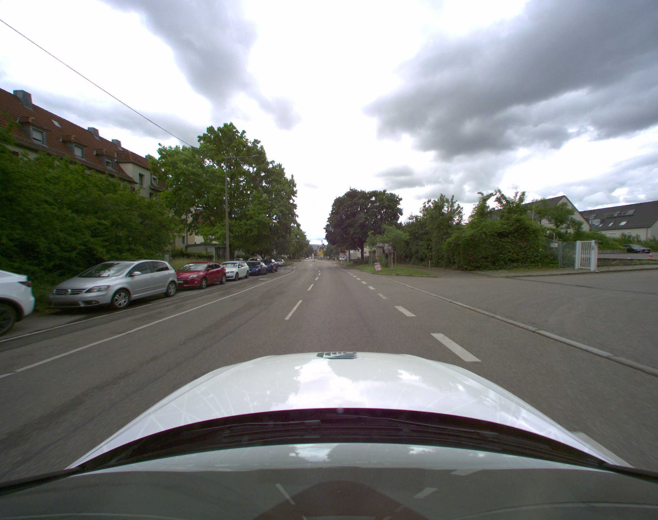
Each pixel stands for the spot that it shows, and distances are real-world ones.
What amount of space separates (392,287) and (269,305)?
6.78 metres

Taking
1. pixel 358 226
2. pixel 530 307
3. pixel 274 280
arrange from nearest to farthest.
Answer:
pixel 530 307 < pixel 274 280 < pixel 358 226

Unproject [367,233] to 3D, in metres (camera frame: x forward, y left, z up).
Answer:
(42.88, -5.86, 4.34)

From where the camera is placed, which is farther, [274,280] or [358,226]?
[358,226]

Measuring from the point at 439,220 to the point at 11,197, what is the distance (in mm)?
25590

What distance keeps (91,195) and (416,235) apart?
29.4m

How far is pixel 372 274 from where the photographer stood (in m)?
23.7

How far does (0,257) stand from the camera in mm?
7127

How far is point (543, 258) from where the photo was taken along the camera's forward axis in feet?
60.6

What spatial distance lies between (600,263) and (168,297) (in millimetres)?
26287

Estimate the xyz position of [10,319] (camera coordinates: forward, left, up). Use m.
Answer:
(5.19, 6.82, -1.26)

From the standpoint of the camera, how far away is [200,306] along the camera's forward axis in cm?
826

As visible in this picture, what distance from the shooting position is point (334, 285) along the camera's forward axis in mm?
14737

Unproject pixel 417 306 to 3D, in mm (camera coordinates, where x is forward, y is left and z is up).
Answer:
(7758, -2635, -1503)

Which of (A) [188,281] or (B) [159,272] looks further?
(A) [188,281]

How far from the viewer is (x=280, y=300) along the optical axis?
31.4ft

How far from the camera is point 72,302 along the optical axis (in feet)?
23.2

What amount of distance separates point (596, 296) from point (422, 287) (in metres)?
6.05

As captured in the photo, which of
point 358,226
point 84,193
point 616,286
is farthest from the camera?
point 358,226

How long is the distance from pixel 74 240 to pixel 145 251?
4.64 metres

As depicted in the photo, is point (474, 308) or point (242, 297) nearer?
point (474, 308)

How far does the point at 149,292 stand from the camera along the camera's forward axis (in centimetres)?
922

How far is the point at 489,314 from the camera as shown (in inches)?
251
